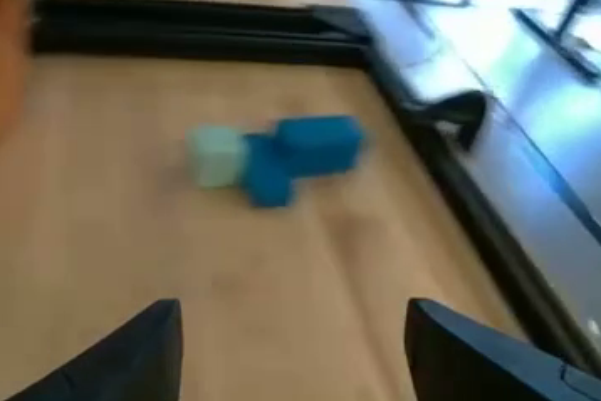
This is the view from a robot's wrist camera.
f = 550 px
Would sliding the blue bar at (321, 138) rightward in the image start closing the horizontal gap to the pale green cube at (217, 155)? no
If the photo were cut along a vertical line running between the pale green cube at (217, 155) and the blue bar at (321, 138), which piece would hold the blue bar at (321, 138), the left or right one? right
